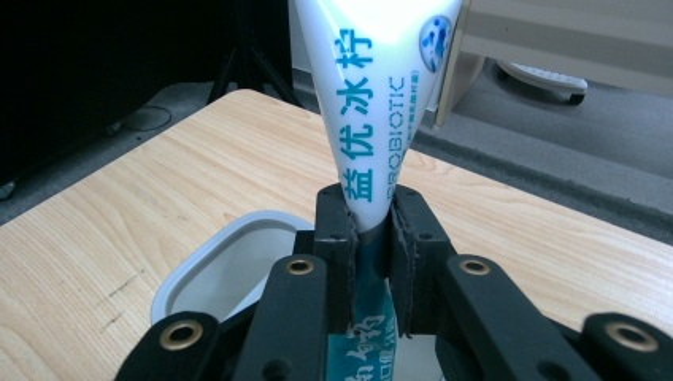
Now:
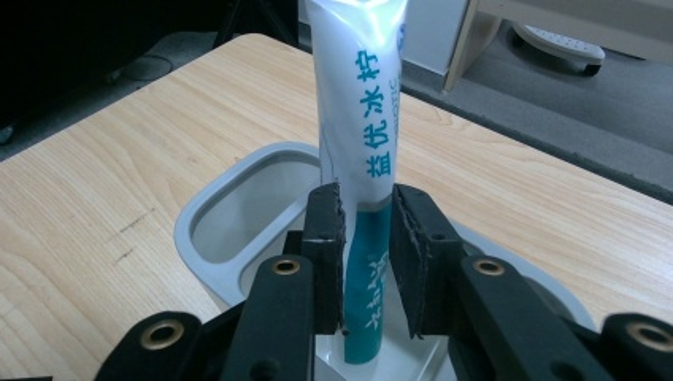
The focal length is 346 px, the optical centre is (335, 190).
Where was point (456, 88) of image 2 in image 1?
[447, 122]
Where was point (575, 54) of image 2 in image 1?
[559, 85]
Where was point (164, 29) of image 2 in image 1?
[163, 81]
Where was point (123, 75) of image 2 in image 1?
[123, 126]
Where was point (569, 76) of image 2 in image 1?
[555, 106]
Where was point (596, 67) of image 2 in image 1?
[580, 96]
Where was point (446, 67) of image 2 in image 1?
[436, 103]
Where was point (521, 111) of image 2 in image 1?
[512, 142]
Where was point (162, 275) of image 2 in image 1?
hidden
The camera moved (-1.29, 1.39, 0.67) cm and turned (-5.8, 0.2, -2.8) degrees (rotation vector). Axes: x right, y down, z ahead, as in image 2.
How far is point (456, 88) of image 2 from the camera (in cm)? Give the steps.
Same point in image 1: (447, 122)
Lens distortion: small
Without the rotation = (447, 122) rotated by (5.8, -0.2, 2.8) degrees = (453, 91)
Parallax in x = 453 − 456 = -3 px, too small to triangulate
Estimated depth ≈ 142.9 cm
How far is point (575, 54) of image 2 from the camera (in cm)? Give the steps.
Same point in image 1: (559, 85)
Lens distortion: small
Without the rotation = (559, 85) rotated by (5.8, -0.2, 2.8) degrees = (571, 57)
Parallax in x = 571 − 575 = -4 px, too small to triangulate
Estimated depth ≈ 145.7 cm
